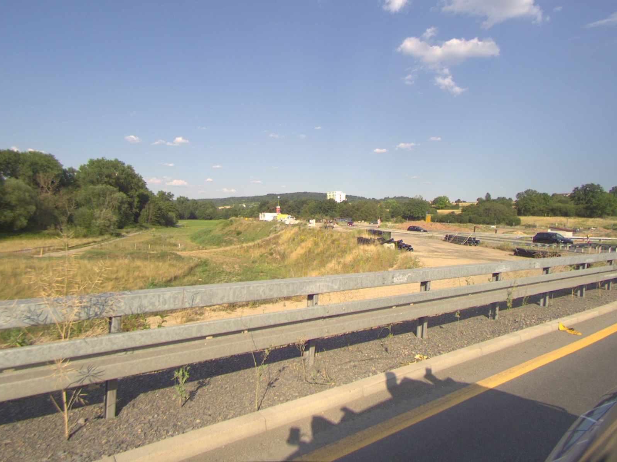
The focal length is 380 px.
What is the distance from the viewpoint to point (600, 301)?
8.05m

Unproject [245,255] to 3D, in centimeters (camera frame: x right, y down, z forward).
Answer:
(-1272, 486, 7709)

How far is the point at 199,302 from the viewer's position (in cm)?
3247

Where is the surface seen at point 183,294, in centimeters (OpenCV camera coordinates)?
(-1100, 537, 3320)

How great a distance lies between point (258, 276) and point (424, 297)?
47.2 m

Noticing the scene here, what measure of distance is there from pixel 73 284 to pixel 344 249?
105 ft

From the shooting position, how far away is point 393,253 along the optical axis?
3123cm

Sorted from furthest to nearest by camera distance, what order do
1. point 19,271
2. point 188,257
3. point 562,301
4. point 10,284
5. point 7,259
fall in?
point 188,257 > point 7,259 > point 19,271 > point 10,284 > point 562,301

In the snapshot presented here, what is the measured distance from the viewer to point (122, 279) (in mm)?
48232

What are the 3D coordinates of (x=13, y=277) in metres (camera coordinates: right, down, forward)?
(-37.92, 5.73, 47.04)

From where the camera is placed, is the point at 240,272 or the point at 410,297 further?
the point at 240,272

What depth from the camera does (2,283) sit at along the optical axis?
42.8m

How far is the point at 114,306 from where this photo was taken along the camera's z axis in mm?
27522

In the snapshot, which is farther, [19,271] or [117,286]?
[19,271]

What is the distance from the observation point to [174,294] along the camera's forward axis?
106 feet

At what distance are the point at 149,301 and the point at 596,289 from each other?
27.3 m

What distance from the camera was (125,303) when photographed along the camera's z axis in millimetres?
28281

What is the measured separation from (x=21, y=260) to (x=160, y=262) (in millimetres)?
22643

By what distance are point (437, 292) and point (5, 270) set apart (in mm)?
58941

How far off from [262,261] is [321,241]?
1219cm

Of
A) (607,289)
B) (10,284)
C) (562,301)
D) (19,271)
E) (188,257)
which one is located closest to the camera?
(562,301)

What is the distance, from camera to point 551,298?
7855mm

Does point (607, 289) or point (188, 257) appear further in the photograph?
point (188, 257)
